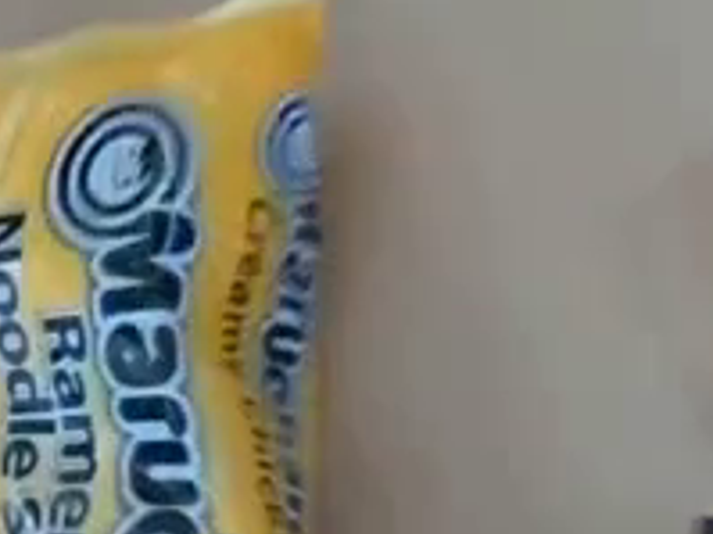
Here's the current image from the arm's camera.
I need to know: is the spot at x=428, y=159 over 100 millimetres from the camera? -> Yes
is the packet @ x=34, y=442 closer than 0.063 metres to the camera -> No
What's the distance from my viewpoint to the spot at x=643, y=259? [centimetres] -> About 16.1 centimetres
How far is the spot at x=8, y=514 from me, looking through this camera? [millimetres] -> About 148 millimetres
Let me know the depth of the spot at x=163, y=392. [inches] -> About 5.7 inches
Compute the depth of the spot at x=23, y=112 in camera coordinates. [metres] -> About 0.161 metres
